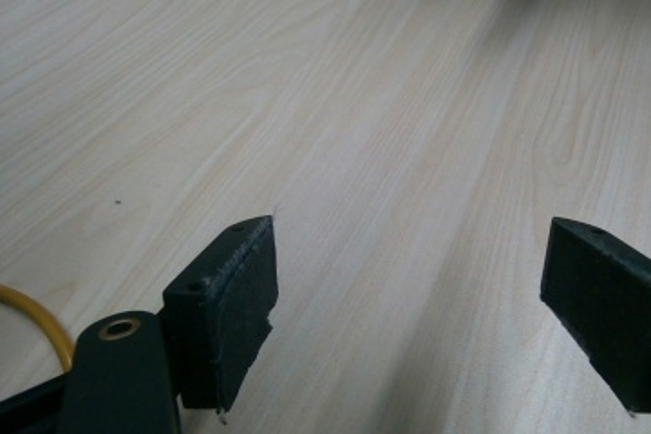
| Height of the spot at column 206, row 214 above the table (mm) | 0 |
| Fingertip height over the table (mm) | 48 |
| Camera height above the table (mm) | 147 |
